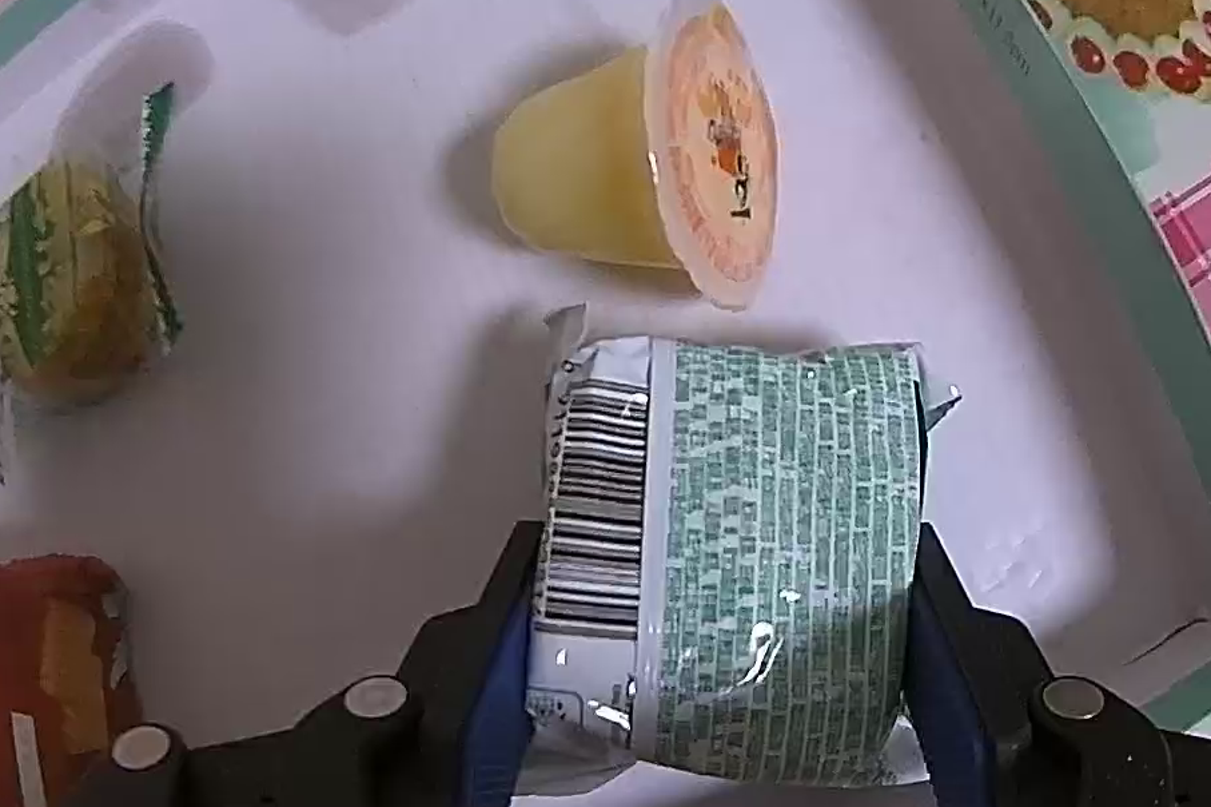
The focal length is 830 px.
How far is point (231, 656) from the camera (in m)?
0.133
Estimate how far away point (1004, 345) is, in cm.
13.6
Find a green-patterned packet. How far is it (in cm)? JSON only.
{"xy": [768, 561], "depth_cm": 9.9}
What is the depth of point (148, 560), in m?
0.138
